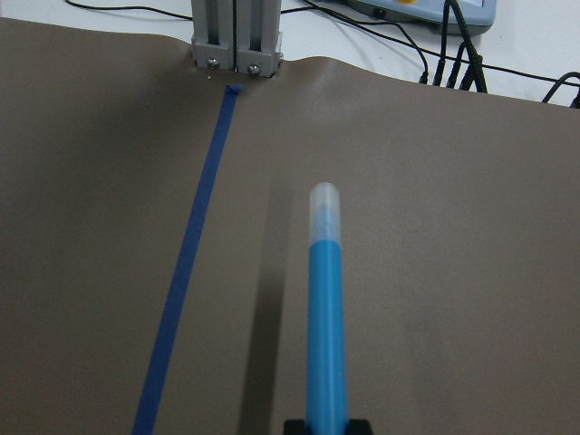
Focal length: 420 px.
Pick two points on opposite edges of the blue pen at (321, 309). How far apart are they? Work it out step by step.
Real size ≈ 1.4 cm
Edge pixels: (308, 309), (342, 309)
Size in the image = 342 - 308 = 34 px
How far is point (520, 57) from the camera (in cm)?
57.6
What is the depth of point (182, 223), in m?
0.269
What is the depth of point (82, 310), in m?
0.233
